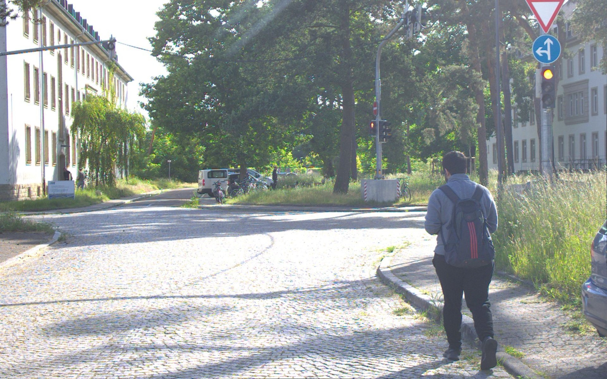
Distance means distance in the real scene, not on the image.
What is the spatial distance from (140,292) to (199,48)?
174 feet

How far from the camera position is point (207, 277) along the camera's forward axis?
15.7 m

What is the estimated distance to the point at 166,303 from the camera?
42.2 ft

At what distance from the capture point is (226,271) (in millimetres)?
16804

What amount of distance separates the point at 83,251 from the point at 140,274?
5.81m

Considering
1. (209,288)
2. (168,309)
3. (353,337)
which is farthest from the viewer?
(209,288)

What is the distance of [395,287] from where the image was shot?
14776 millimetres

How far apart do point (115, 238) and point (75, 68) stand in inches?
1942

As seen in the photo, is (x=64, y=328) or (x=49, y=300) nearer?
(x=64, y=328)

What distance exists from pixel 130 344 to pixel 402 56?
38.4 meters

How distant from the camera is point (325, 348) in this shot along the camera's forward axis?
9534mm

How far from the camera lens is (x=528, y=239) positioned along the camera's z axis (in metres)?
15.4

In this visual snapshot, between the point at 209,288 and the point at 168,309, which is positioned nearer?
the point at 168,309

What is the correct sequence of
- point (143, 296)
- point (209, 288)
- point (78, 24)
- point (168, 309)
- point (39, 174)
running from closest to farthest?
1. point (168, 309)
2. point (143, 296)
3. point (209, 288)
4. point (39, 174)
5. point (78, 24)

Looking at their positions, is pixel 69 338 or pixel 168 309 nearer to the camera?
pixel 69 338

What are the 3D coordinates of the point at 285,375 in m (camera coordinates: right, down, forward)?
(-0.12, 1.45, 8.28)

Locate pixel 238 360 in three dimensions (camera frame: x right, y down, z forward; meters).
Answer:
(-0.52, 1.43, 8.86)

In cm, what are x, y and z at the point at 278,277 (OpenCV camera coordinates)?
(-33, 135, 1605)

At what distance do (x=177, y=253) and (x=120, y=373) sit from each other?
1209 cm

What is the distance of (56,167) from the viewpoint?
6554 centimetres

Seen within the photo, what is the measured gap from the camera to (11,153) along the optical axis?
178ft

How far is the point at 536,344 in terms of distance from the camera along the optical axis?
9.40 m

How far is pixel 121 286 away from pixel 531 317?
6.40 metres
